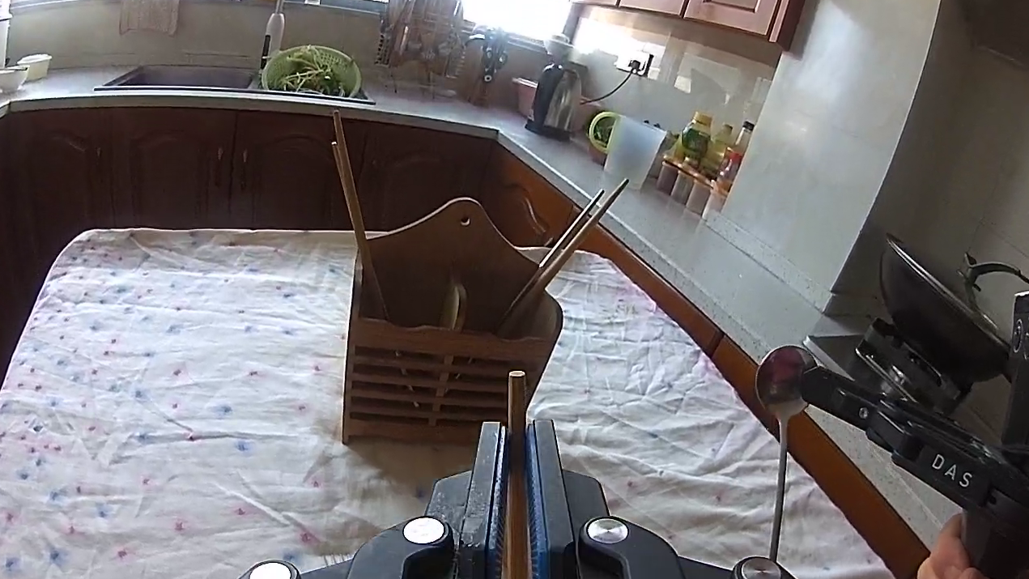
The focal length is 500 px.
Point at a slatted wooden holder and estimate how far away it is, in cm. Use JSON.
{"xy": [420, 382], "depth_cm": 35.1}
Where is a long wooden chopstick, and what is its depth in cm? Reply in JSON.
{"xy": [375, 291], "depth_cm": 33.7}
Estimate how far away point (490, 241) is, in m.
0.374
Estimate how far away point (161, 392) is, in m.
0.336
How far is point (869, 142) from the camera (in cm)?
71.8
